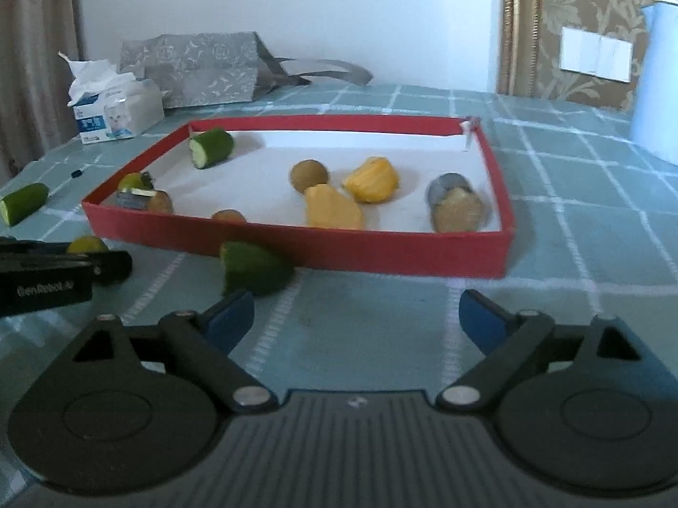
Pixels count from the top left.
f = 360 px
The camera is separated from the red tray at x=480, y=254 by 190mm.
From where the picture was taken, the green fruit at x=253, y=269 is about 183mm away.
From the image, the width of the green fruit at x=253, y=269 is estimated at 28mm.
